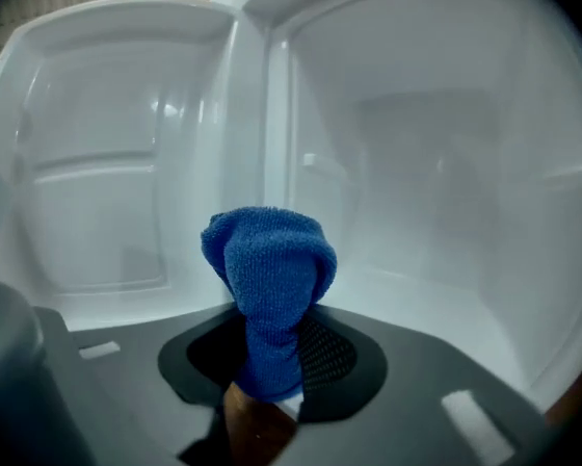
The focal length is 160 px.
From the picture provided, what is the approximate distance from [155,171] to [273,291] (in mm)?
156

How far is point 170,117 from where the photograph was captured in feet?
0.352

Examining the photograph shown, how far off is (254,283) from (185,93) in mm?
189

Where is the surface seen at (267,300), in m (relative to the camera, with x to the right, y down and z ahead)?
(-0.013, 0.038, 0.084)

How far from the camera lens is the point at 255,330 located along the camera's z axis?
8.5 centimetres

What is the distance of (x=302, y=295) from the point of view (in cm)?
9.0

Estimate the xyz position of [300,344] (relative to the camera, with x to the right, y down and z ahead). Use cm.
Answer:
(0.8, 7.2, 9.1)

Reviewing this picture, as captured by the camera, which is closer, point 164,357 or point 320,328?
point 164,357

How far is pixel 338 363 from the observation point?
2.54 inches

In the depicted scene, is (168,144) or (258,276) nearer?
(258,276)

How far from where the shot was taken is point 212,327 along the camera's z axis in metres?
0.065

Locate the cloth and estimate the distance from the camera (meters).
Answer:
[270,277], 0.082 meters

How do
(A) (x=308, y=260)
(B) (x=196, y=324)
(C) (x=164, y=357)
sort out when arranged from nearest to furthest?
1. (C) (x=164, y=357)
2. (B) (x=196, y=324)
3. (A) (x=308, y=260)

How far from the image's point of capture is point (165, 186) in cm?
12.4

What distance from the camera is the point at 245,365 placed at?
8.4 cm

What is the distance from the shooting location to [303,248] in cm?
8.7

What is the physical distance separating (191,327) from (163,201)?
12.8cm

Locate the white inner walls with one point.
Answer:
[414,174]

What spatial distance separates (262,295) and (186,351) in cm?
4.6
